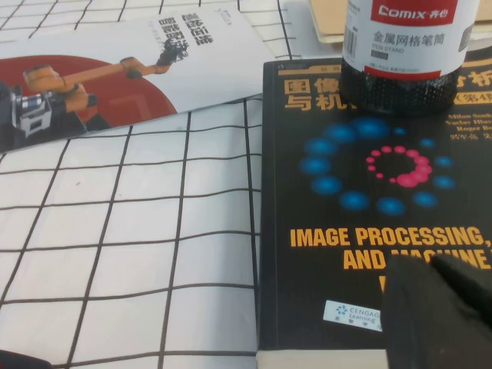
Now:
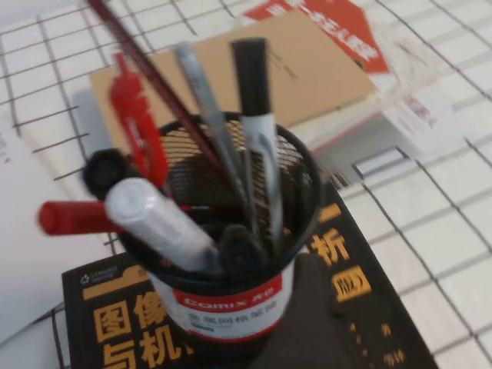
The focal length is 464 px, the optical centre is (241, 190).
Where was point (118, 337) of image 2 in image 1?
[300, 94]
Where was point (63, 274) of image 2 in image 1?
[264, 64]
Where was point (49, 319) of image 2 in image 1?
[241, 103]
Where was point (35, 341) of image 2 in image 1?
[230, 110]
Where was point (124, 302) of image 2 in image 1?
[307, 79]
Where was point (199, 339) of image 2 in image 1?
[369, 80]
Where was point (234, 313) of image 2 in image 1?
[412, 29]
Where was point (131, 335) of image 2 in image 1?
[309, 94]
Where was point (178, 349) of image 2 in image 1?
[345, 105]
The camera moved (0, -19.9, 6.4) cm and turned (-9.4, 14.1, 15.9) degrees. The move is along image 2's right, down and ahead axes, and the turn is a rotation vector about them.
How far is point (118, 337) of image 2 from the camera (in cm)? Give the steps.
Match in image 1: (300, 94)
Lens distortion: small
Without the rotation = (300, 94) rotated by (9.4, -14.1, -15.9) degrees = (145, 14)
Disparity in y = 14 - 337 = -323 px
Pixels from centre = 14 - 190 = -176 px
Depth = (focal length × move down - pixels from centre × move ahead) / disparity = (464 × (-19.9) - (-176) × 6.4) / (-323) = (-9233.6 - (-1126.4)) / (-323) = -8107.2 / (-323) = 25.1 cm
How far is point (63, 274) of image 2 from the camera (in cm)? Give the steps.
Match in image 1: (264, 64)
Lens distortion: small
Without the rotation = (264, 64) rotated by (9.4, -14.1, -15.9) degrees = (97, -12)
Disparity in y = -12 - 274 = -286 px
Pixels from centre = -12 - 190 = -202 px
Depth = (focal length × move down - pixels from centre × move ahead) / disparity = (464 × (-19.9) - (-202) × 6.4) / (-286) = (-9233.6 - (-1292.8)) / (-286) = -7940.8 / (-286) = 27.8 cm
